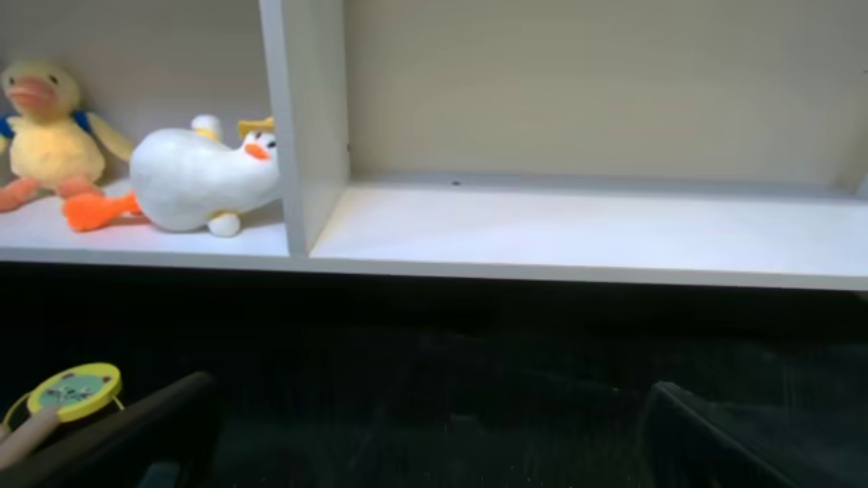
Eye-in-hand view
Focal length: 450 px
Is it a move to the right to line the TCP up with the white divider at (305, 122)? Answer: no
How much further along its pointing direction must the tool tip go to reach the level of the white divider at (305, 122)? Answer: 9.1 inches in the pointing direction.
